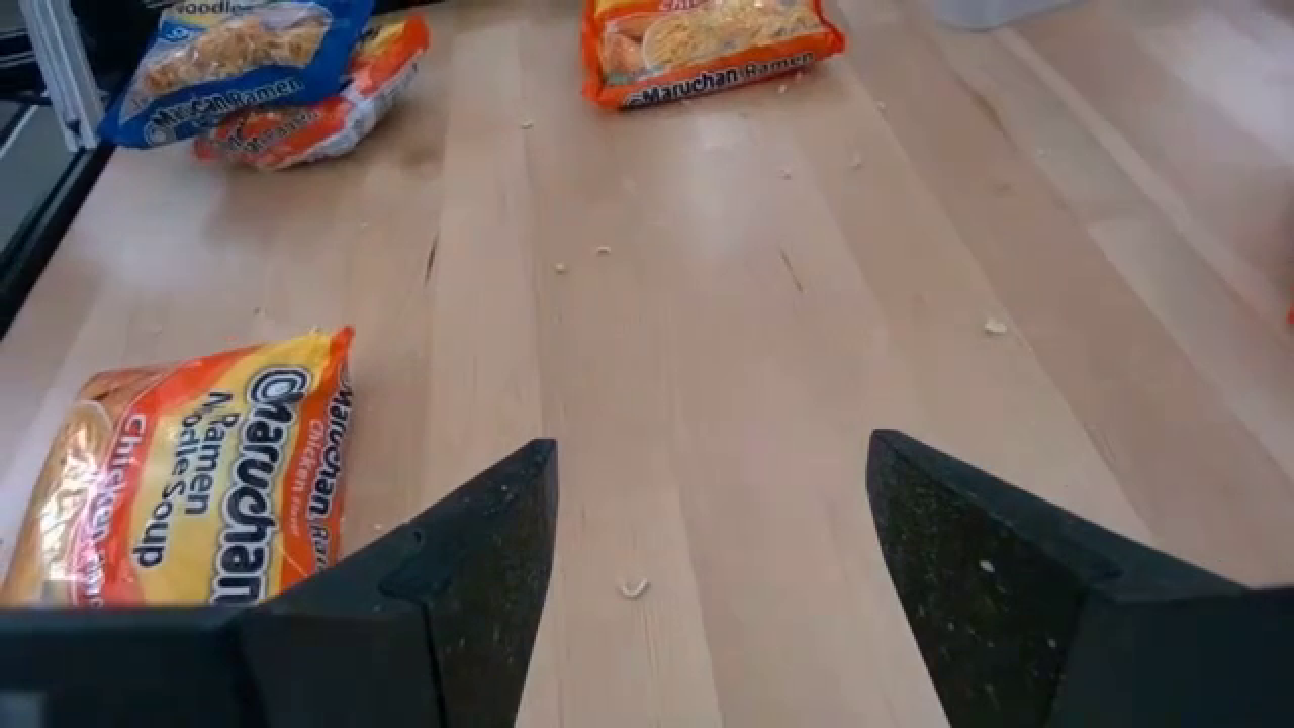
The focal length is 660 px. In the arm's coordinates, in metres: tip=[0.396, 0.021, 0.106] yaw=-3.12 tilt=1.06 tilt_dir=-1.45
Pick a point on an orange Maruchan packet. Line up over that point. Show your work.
Orange Maruchan packet: pixel (187, 506)
Spot straight below the gripper: (745, 666)
Offset right in the image ≈ -0.167 m
Offset up in the image ≈ 0.041 m
Image right, in the arm's axes = (cos(yaw), sin(yaw)) = (cos(-3.12), sin(-3.12)) = (-1.000, -0.022)
Image up, in the arm's axes = (-sin(yaw), cos(yaw)) = (0.022, -1.000)
Move = offset right · image right + offset up · image up = -0.167 · (-1.000, -0.022) + 0.041 · (0.022, -1.000) = (0.168, -0.037) m
New position = tip + move = (0.396, 0.021) + (0.168, -0.037) = (0.564, -0.016) m
Distance to move = √(0.168² + (-0.037)²) = 0.172 m
Lined up already (within 0.02 m)? 0.172 ≥ 0.02, so no
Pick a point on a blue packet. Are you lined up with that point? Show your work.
Blue packet: pixel (239, 53)
Spot straight below the gripper: (745, 666)
Offset right in the image ≈ -0.227 m
Offset up in the image ≈ 0.280 m
Image right, in the arm's axes = (cos(yaw), sin(yaw)) = (cos(-3.12), sin(-3.12)) = (-1.000, -0.022)
Image up, in the arm's axes = (-sin(yaw), cos(yaw)) = (0.022, -1.000)
Move = offset right · image right + offset up · image up = -0.227 · (-1.000, -0.022) + 0.280 · (0.022, -1.000) = (0.233, -0.275) m
New position = tip + move = (0.396, 0.021) + (0.233, -0.275) = (0.629, -0.254) m
Distance to move = √(0.233² + (-0.275)²) = 0.360 m
Lined up (within 0.02 m)? 0.360 ≥ 0.02, so no
